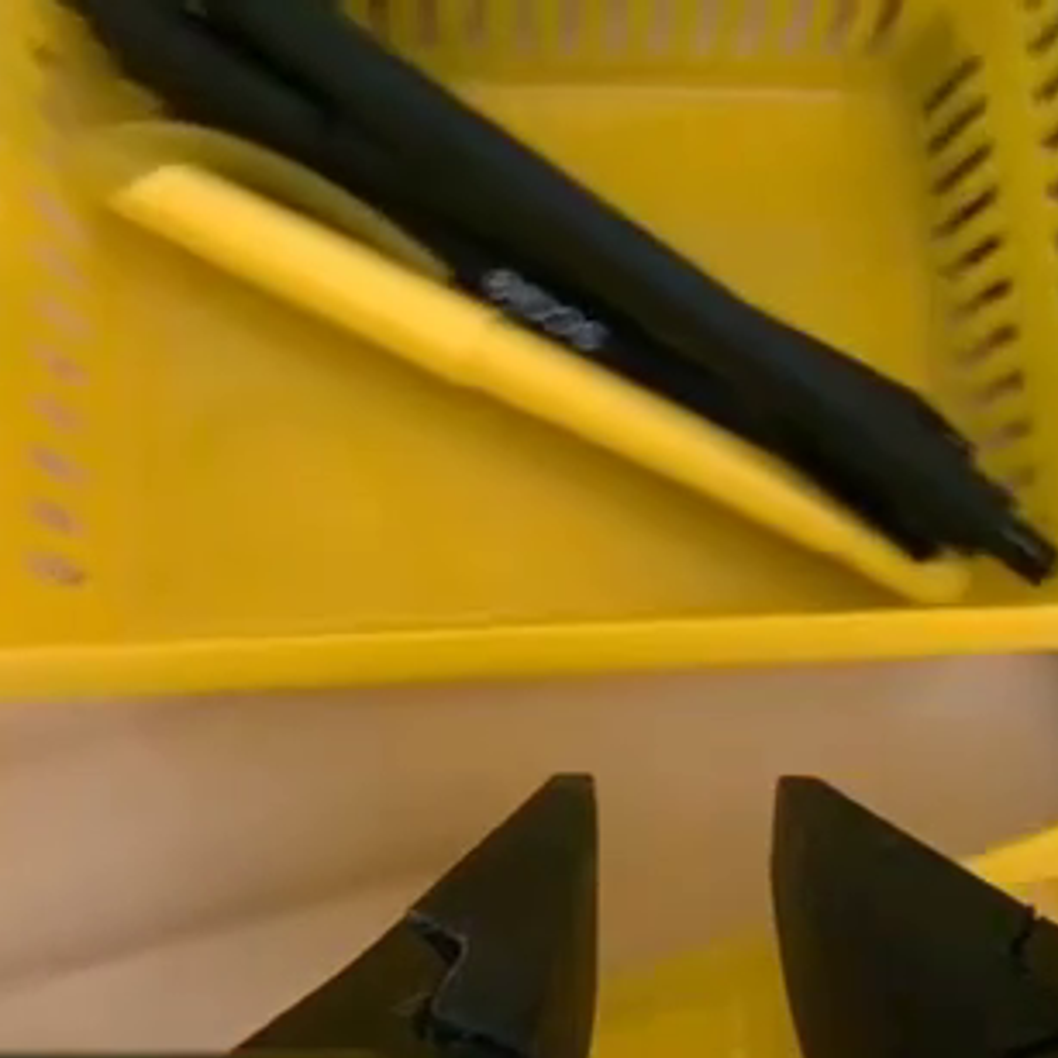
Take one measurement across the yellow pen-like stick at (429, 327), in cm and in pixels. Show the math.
True size ≈ 12.9 cm
Opposite edges: (132, 179), (962, 593)
Apparent size = sqrt((962 - 132)^2 + (593 - 179)^2) = 928 px
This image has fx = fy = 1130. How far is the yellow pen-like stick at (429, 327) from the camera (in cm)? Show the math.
Distance = focal length * true size / apparent size = 1130 * 12.9 / 928 = 15.7 cm
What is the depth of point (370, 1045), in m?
0.06
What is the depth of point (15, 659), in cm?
10.3
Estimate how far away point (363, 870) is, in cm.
16.1
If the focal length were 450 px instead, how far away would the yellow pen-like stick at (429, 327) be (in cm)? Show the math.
Distance = focal length * true size / apparent size = 450 * 12.9 / 928 = 6.3 cm
